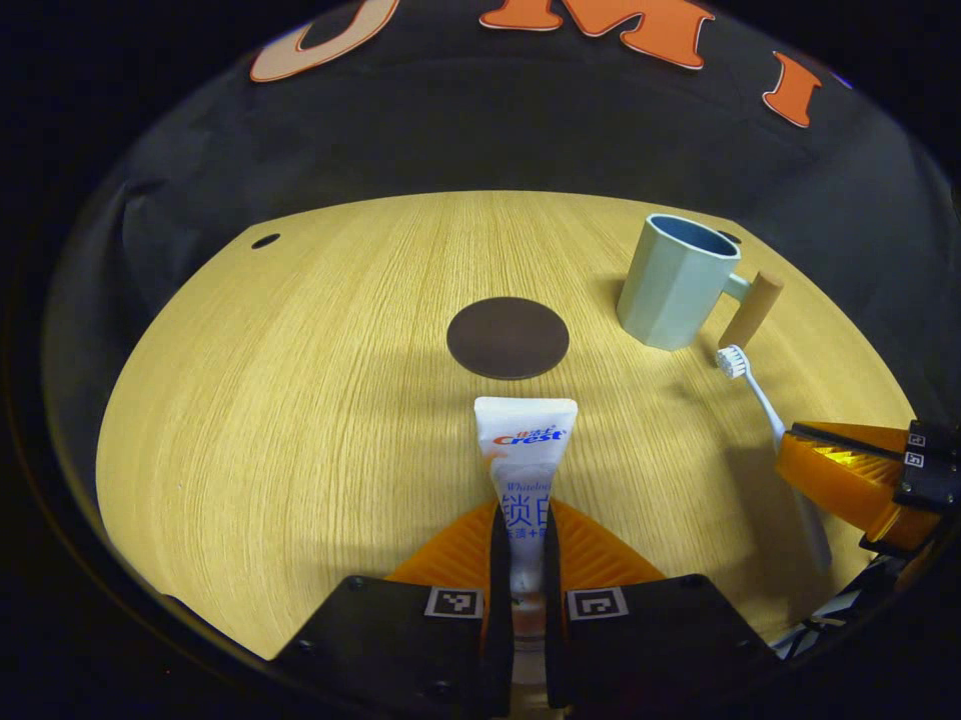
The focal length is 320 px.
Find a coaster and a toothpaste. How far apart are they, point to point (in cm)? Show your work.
Coaster: pixel (508, 337), depth: about 22.7 cm
Toothpaste: pixel (524, 470), depth: about 13.3 cm
Gap in the image plane: about 7.6 cm
Depth gap = 22.7 - 13.3 = 9.4 cm
Total distance = sqrt(gap in the image plane^2 + depth gap^2) = sqrt(7.6^2 + 9.4^2) = 12.1 cm
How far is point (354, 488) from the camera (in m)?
0.144
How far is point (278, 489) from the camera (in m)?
0.133
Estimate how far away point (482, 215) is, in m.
0.406
